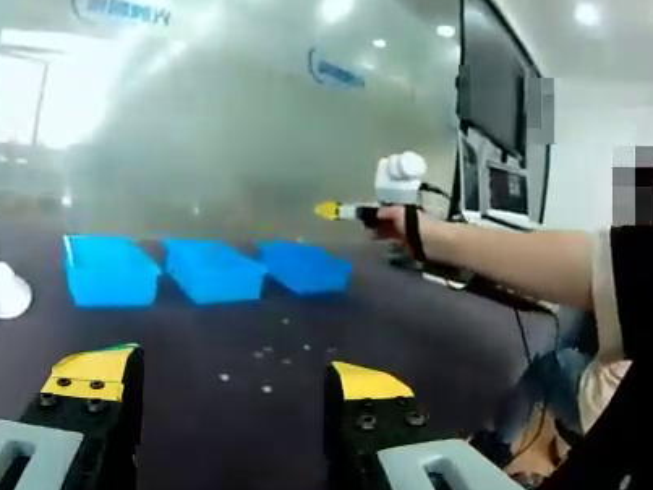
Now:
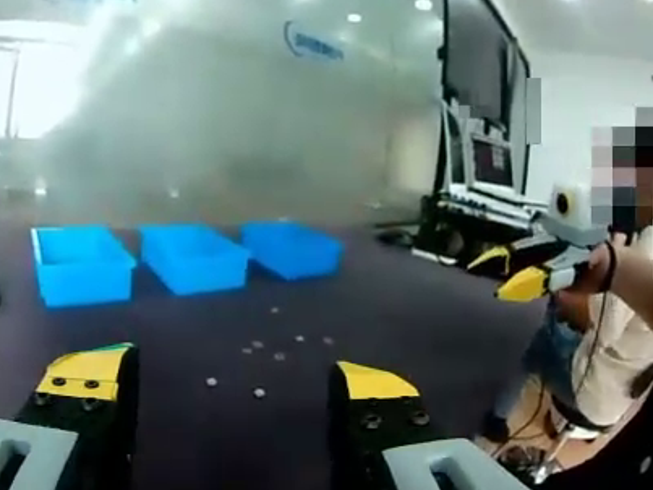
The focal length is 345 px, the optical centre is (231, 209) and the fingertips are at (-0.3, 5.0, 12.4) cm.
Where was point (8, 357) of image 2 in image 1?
[38, 349]
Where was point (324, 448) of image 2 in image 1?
[321, 451]
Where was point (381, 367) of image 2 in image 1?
[376, 368]
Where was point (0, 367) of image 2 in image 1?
[30, 357]
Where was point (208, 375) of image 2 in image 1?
[220, 374]
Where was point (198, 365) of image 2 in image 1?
[212, 366]
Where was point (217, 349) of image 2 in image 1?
[230, 354]
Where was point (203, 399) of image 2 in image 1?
[212, 401]
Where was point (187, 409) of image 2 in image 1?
[196, 410]
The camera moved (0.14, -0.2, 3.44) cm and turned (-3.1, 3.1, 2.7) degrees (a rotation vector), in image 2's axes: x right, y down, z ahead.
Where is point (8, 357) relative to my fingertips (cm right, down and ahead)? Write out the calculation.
Same point in image 1: (38, 349)
Lens distortion: too large to triangulate
Depth by eye ≈ 24.1 cm
Right of the camera ≈ -20.0 cm
Down from the camera ≈ 13.3 cm
From the fingertips = (right, down, depth) - fingertips = (-20.0, 13.3, 24.1) - (-0.3, 5.0, 12.4) = (-19.7, 8.3, 11.7) cm
If I closed now, would that point be between the fingertips? no
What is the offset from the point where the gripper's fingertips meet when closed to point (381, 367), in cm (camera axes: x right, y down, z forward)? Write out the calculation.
Same point in image 1: (376, 368)
Lens distortion: too large to triangulate
Depth by eye ≈ 30.0 cm
Right of the camera ≈ 15.2 cm
Down from the camera ≈ 16.1 cm
From the fingertips = (right, down, depth) - fingertips = (15.2, 16.1, 30.0) - (-0.3, 5.0, 12.4) = (15.5, 11.1, 17.6) cm
If I closed now, would that point be between the fingertips? no
